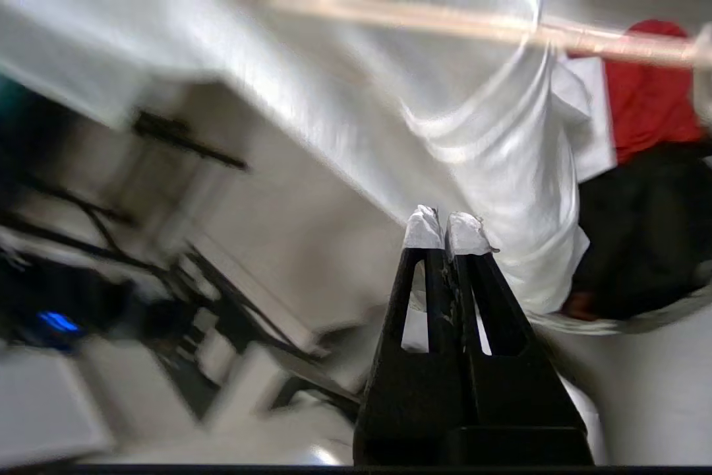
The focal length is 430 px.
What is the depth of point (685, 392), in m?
0.684
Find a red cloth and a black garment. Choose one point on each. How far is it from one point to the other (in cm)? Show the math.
Red cloth: at (649, 90), depth: about 46.3 cm
Black garment: at (664, 210), depth: about 45.8 cm
Gap across the image: about 13.2 cm
Depth gap = 46.3 - 45.8 = 0.5 cm
Total distance = sqrt(gap across the image^2 + depth gap^2) = sqrt(13.2^2 + 0.5^2) = 13.2 cm
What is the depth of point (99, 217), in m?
1.584
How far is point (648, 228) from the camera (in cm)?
46.5
